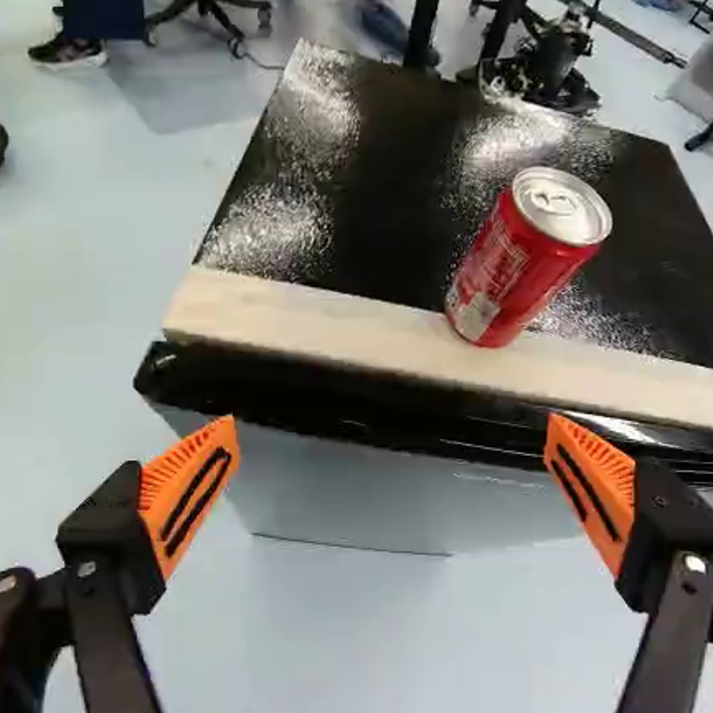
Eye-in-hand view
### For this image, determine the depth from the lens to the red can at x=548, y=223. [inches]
7.4 in

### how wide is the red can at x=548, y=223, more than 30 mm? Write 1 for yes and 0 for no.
1

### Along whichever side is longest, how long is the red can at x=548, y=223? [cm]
10.7 cm

